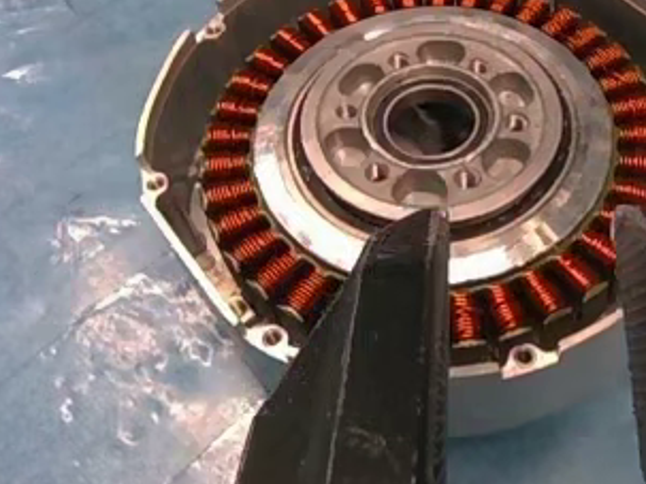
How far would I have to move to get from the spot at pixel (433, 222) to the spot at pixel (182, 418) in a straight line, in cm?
8.0cm
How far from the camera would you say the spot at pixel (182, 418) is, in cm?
15.6cm
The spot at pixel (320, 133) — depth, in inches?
5.6in
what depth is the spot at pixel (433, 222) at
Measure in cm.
9.3cm
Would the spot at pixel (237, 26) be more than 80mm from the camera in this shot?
Yes
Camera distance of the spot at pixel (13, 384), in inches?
6.6in
